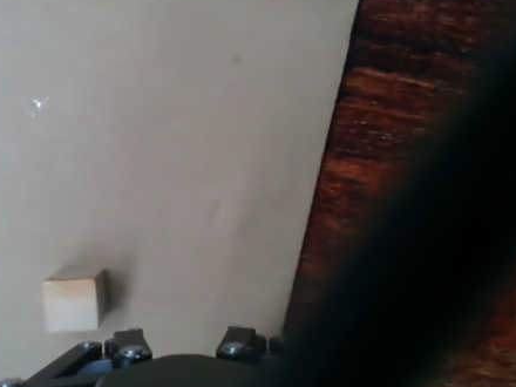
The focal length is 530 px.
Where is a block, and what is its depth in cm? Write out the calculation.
Pixel: (76, 286)
Opposite edges: (43, 300), (106, 300)
Size in the image = 106 - 43 = 63 px
Actual size ≈ 3.6 cm
Depth = focal length × actual size / size in the image = 530 × 3.6 / 63 = 30.3 cm
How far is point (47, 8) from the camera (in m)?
0.335
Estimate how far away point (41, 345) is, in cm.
34.7
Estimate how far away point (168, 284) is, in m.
0.343
